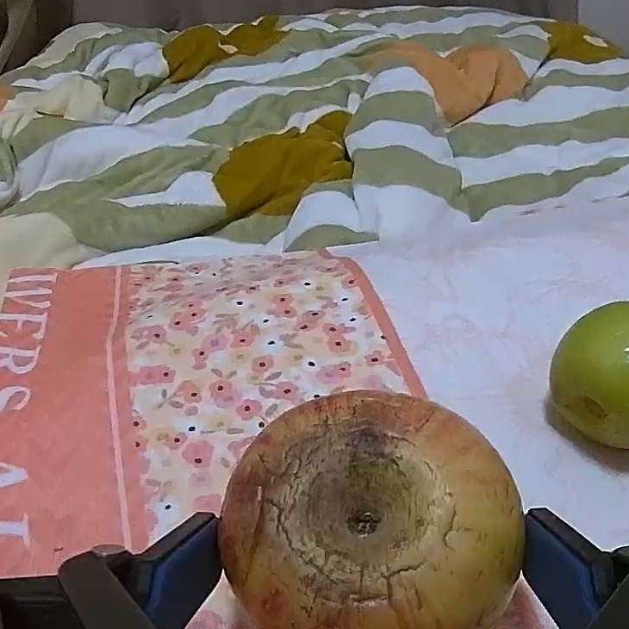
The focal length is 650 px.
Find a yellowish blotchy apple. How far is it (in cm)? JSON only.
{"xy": [370, 516], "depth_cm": 12.8}
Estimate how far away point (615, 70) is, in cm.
91.8
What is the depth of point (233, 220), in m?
0.640
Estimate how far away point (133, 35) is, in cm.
97.4
